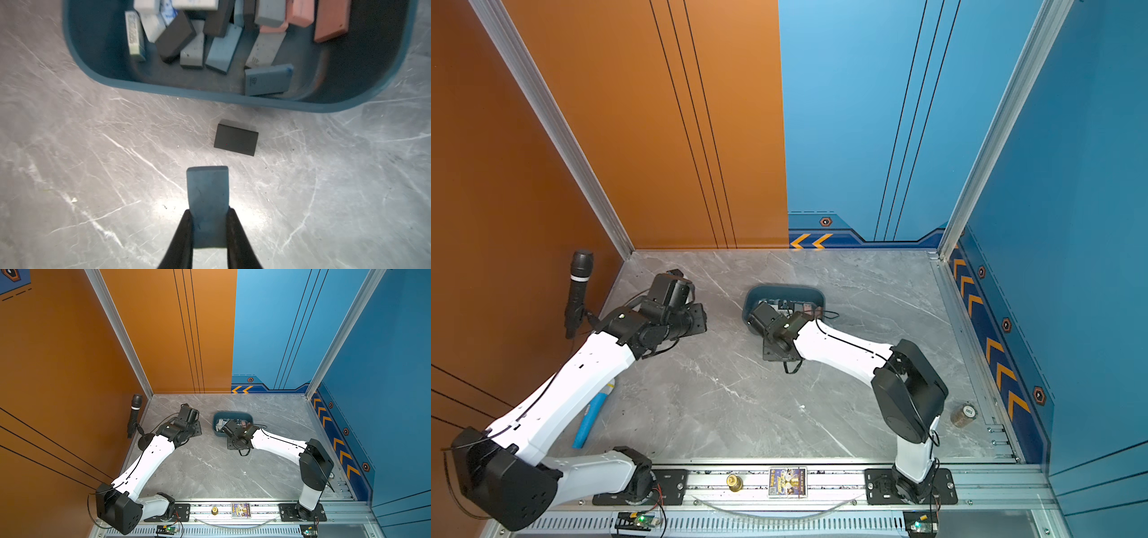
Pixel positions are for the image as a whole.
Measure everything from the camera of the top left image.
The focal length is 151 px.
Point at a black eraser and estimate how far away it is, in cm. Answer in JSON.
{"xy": [236, 140], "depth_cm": 16.2}
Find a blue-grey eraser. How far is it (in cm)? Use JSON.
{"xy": [207, 186], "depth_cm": 8.6}
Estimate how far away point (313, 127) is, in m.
0.163
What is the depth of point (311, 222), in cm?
16.7
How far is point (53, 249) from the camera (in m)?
0.201
